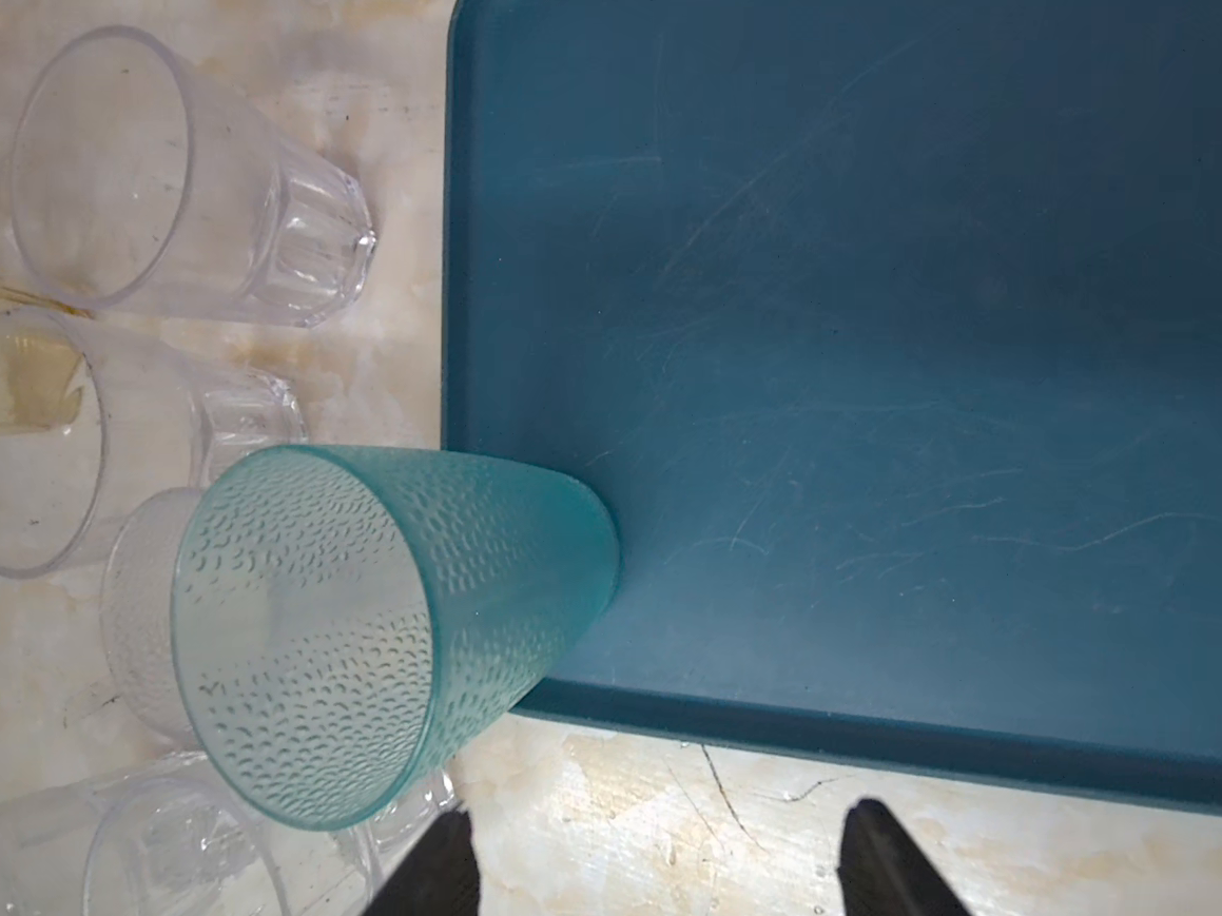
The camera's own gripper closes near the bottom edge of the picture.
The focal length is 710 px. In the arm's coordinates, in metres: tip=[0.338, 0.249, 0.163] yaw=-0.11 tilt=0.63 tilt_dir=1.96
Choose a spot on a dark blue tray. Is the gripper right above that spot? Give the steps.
Dark blue tray: pixel (1069, 230)
Going straight down, the gripper lands at: (813, 650)
Offset right in the picture ≈ 0.078 m
Offset up in the picture ≈ 0.121 m
Picture right, in the arm's axes = (cos(yaw), sin(yaw)) = (cos(-0.11), sin(-0.11)) = (0.994, -0.110)
Picture up, in the arm's axes = (-sin(yaw), cos(yaw)) = (0.110, 0.994)
Move = offset right · picture right + offset up · picture up = 0.078 · (0.994, -0.110) + 0.121 · (0.110, 0.994) = (0.091, 0.112) m
Goal = tip + move = (0.338, 0.249) + (0.091, 0.112) = (0.429, 0.361) m
Distance to move = √(0.091² + 0.112²) = 0.144 m
Lined up (within 0.02 m)? 0.144 ≥ 0.02, so no
